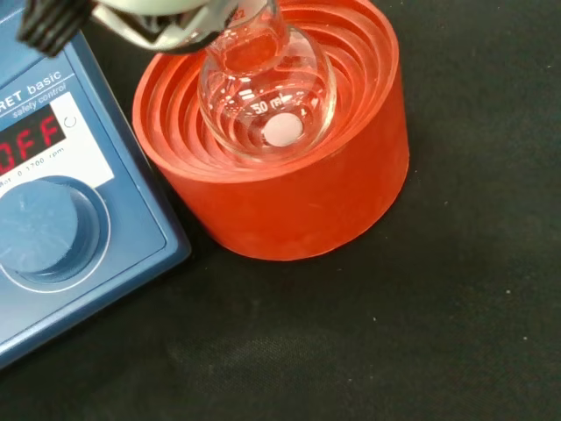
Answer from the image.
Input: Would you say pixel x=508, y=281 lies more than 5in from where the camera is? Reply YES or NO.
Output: YES.
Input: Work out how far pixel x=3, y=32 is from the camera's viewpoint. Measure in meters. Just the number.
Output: 0.213
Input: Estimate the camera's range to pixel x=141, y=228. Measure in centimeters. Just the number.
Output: 18.5
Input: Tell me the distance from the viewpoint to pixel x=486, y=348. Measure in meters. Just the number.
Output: 0.170
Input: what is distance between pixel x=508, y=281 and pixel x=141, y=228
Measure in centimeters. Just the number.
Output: 12.5
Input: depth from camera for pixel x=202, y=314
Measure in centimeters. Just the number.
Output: 19.9
